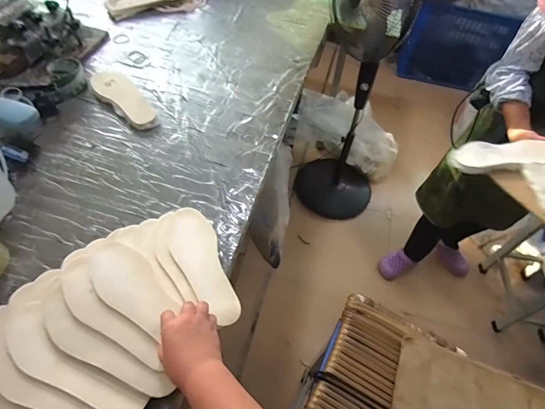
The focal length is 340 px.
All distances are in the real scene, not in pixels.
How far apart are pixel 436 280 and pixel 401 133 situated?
1.454 metres

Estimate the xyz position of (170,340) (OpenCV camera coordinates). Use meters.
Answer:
(-0.134, 0.180, 0.455)

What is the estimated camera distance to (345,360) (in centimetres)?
75.6

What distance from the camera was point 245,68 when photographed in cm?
105.3

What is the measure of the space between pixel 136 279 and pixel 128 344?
0.104 m

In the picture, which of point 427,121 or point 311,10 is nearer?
point 311,10

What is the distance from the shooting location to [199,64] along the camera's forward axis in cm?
104.2

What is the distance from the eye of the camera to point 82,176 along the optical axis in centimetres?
76.5

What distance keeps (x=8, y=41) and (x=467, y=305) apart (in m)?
1.839

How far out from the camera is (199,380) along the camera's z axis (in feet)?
1.340

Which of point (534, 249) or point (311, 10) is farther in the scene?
point (534, 249)

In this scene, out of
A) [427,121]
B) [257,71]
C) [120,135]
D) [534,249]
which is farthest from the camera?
[427,121]

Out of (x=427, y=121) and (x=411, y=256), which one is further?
(x=427, y=121)

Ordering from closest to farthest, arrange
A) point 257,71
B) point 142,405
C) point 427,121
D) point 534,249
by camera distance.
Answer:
point 142,405, point 257,71, point 534,249, point 427,121

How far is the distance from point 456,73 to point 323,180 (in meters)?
1.313

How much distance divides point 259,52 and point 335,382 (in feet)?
3.184

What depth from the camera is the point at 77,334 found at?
1.729ft

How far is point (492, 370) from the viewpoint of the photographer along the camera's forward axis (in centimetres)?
72.9

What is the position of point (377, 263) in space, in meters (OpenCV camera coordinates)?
(0.482, 0.272, 1.578)

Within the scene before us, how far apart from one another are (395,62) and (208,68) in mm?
1877

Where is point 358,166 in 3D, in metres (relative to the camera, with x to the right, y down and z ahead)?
(0.444, -0.198, 1.765)

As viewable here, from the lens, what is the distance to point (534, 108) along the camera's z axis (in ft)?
2.771

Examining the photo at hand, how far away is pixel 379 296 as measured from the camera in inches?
57.58
